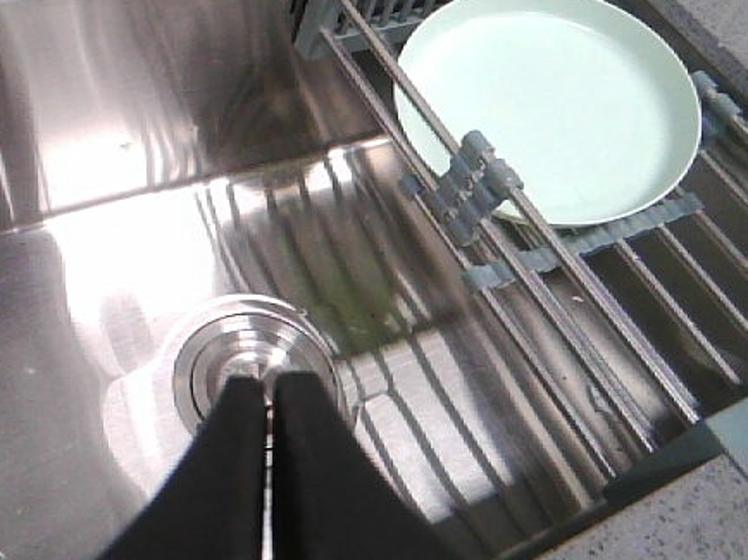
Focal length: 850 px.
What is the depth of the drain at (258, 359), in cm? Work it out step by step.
Actual span: about 10.9 cm
Edges: (175, 366), (329, 354)
Span in the image = sqrt((329 - 175)^2 + (366 - 354)^2) = 154 px
Depth = focal length * actual span / span in the image = 850 * 10.9 / 154 = 60.2 cm
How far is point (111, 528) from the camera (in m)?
0.502
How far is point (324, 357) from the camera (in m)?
0.594
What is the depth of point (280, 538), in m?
0.099
